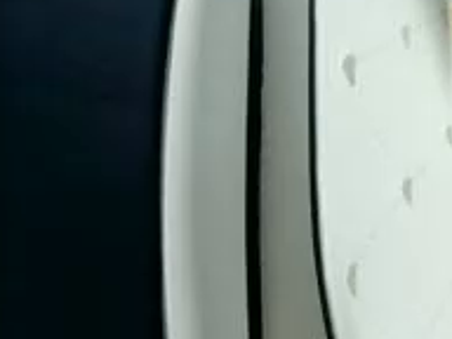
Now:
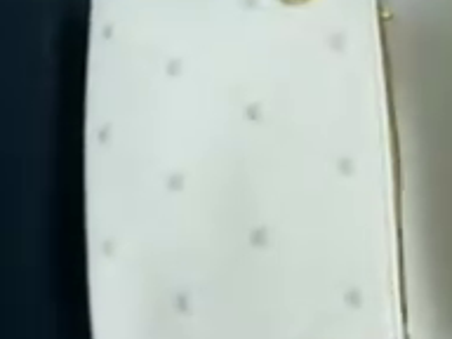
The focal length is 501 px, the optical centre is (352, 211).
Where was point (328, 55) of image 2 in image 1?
moved
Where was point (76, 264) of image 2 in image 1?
[131, 275]
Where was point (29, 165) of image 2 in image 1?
[56, 80]
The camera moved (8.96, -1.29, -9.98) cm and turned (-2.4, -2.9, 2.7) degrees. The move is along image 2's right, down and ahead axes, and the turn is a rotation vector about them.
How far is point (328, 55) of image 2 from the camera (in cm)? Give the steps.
In image 1: it moved, so can't triangulate
Depth ≈ 18.4 cm
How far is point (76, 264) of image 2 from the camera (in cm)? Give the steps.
In image 1: (131, 275)
Lens distortion: too large to triangulate
Depth ≈ 23.0 cm
